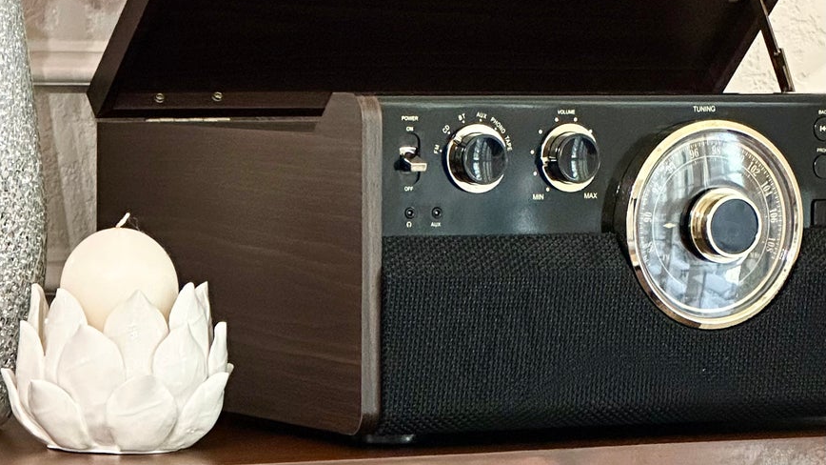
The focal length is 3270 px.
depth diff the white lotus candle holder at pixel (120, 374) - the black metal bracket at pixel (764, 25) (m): -0.32
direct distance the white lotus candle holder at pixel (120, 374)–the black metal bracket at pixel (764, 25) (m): 0.52
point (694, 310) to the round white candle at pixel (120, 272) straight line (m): 0.28
